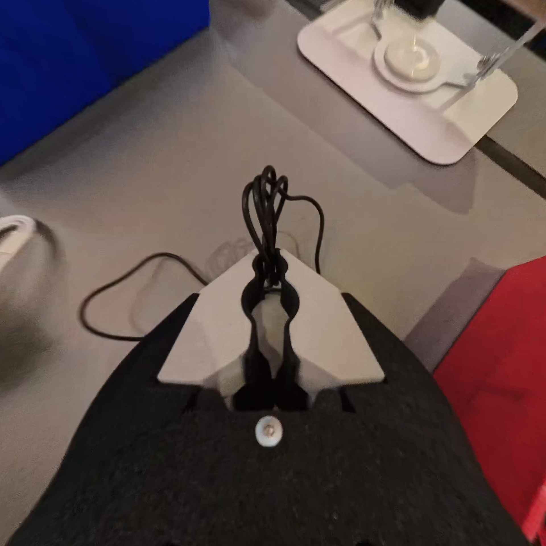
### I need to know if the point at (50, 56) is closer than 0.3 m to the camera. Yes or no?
yes

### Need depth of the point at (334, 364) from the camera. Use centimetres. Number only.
6.7

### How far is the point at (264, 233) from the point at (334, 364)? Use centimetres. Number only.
8.0

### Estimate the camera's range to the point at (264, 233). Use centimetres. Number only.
12.6

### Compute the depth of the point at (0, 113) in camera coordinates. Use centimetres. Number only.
17.7

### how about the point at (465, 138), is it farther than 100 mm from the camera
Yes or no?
yes

